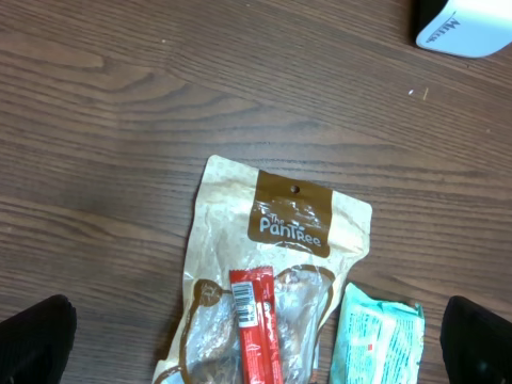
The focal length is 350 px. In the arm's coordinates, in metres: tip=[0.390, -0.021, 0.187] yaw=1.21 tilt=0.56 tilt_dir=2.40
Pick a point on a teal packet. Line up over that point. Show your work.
Teal packet: at (379, 340)
Going straight down, the gripper lands at: (200, 250)
Offset right in the picture: about 0.149 m
Offset up in the picture: about -0.076 m
Picture right, in the arm's axes = (cos(yaw), sin(yaw)) = (cos(1.21), sin(1.21)) = (0.353, 0.936)
Picture up, in the arm's axes = (-sin(yaw), cos(yaw)) = (-0.936, 0.353)
Move = offset right * picture right + offset up * picture up = 0.149 * (0.353, 0.936) + (-0.076) * (-0.936, 0.353) = (0.124, 0.113) m
New position = tip + move = (0.390, -0.021) + (0.124, 0.113) = (0.514, 0.092) m
Length of the move = sqrt(0.124^2 + 0.113^2) = 0.168 m
Lined up before the move (within 0.02 m)? 0.168 >= 0.02, so no
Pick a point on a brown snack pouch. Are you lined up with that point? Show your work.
Brown snack pouch: at (275, 222)
Going straight down, the gripper lands at: (200, 250)
Offset right in the picture: about 0.058 m
Offset up in the picture: about 0.023 m
Picture right, in the arm's axes = (cos(yaw), sin(yaw)) = (cos(1.21), sin(1.21)) = (0.353, 0.936)
Picture up, in the arm's axes = (-sin(yaw), cos(yaw)) = (-0.936, 0.353)
Move = offset right * picture right + offset up * picture up = 0.058 * (0.353, 0.936) + 0.023 * (-0.936, 0.353) = (-0.001, 0.062) m
New position = tip + move = (0.390, -0.021) + (-0.001, 0.062) = (0.389, 0.041) m
Length of the move = sqrt((-0.001)^2 + 0.062^2) = 0.062 m
Lined up (within 0.02 m)? 0.062 >= 0.02, so no
